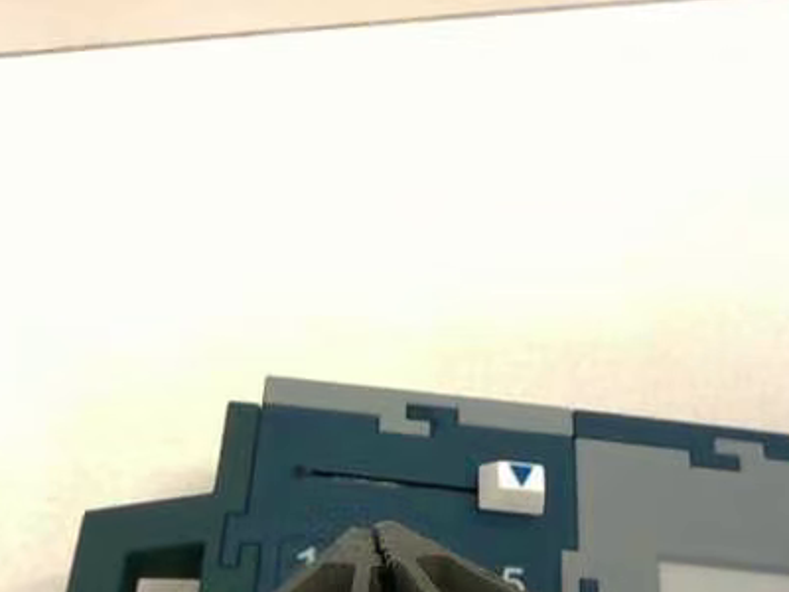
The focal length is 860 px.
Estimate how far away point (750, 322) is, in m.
0.399
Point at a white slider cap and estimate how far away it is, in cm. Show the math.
Pixel: (511, 486)
Edges: (478, 488), (545, 488)
Size in pixels = 545 - 478 = 67 px
Physical size ≈ 1.9 cm
Depth = focal length * physical size / size in pixels = 860 * 1.9 / 67 = 24.4 cm
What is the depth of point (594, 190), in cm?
42.8
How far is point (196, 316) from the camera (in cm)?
38.4
